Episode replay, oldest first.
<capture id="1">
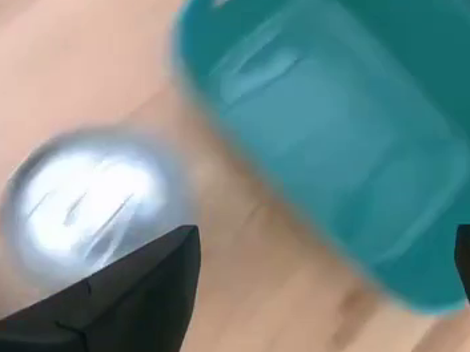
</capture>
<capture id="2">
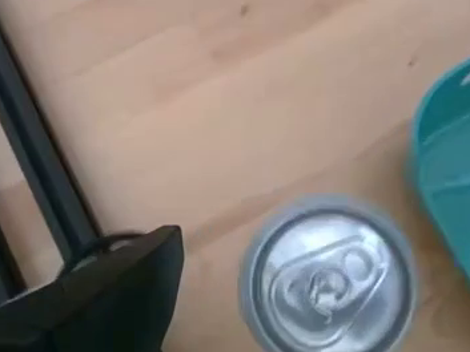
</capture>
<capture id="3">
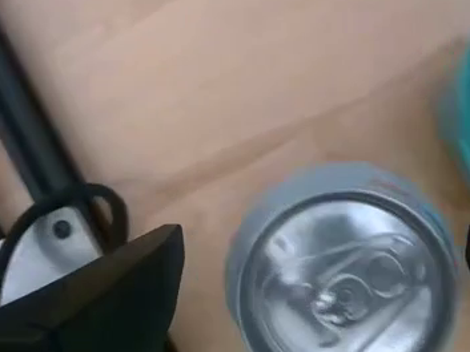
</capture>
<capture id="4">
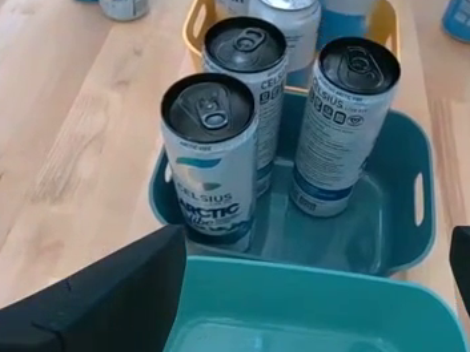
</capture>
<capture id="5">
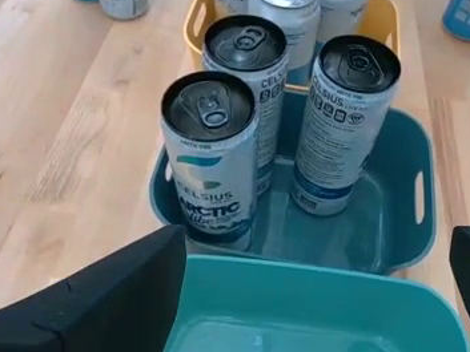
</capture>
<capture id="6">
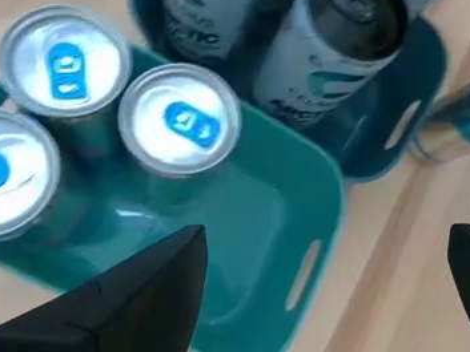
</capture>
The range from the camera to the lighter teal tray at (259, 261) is 0.324 m.
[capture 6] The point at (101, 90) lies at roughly 0.194 m from the camera.
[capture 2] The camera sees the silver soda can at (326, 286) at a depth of 0.138 m.
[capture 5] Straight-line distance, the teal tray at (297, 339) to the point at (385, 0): 0.352 m.
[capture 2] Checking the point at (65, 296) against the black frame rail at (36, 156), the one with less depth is the point at (65, 296).
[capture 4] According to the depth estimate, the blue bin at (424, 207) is 0.313 m from the camera.
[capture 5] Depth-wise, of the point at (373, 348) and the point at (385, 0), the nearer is the point at (373, 348).
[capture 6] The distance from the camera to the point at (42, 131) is 0.185 m.
